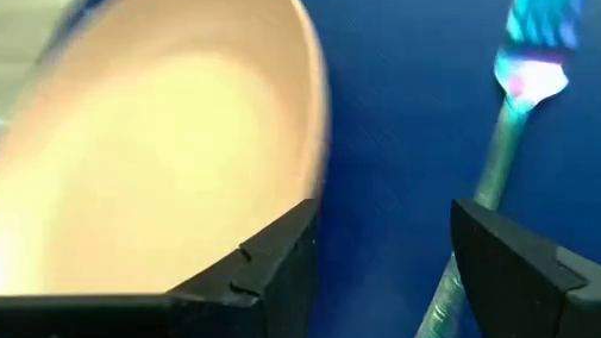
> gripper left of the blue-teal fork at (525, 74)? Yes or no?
yes
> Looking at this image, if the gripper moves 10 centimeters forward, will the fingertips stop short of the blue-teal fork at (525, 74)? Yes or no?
no
